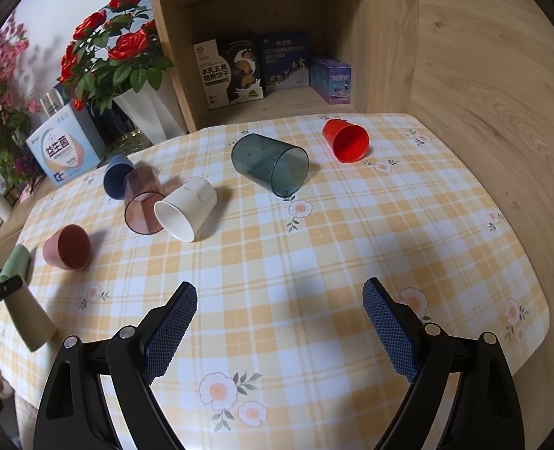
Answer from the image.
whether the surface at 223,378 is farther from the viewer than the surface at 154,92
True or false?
False.
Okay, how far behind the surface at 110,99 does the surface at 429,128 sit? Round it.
About 3in further away.
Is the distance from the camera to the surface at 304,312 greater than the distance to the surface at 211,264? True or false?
False.
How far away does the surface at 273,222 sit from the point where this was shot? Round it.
The depth is 11in.
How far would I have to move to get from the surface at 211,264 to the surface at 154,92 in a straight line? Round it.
About 16in apart.
